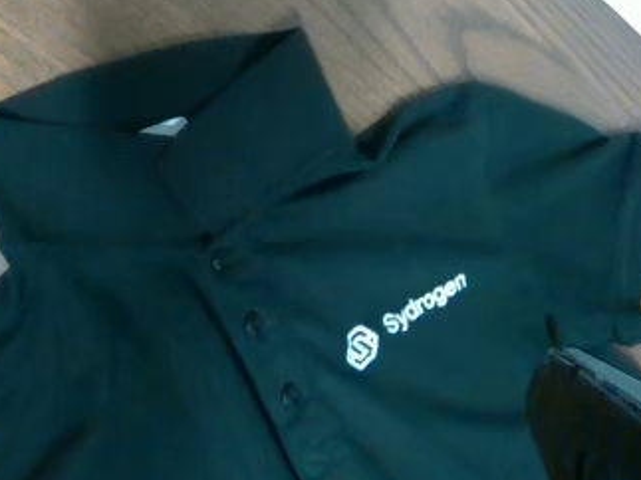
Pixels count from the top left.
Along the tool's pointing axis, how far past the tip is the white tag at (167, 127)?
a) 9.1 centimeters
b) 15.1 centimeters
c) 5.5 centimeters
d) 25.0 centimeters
d

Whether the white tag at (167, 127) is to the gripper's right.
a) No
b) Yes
a

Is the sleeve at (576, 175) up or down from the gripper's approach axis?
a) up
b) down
b

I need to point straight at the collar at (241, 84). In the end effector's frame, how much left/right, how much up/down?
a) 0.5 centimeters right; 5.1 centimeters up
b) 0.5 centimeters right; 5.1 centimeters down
b

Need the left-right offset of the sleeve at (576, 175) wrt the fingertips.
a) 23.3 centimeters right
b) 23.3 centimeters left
a

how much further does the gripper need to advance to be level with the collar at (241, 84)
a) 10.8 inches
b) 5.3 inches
a

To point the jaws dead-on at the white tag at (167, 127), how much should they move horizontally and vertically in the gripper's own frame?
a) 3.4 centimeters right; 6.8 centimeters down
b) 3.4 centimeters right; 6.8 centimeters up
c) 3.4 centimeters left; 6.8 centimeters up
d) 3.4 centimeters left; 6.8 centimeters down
d

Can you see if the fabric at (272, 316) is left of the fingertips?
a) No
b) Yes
a

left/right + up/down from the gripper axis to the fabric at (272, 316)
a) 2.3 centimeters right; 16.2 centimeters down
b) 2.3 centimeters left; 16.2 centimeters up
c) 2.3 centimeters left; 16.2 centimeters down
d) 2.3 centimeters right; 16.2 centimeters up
a

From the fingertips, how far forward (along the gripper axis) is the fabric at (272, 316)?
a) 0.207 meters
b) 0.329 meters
a

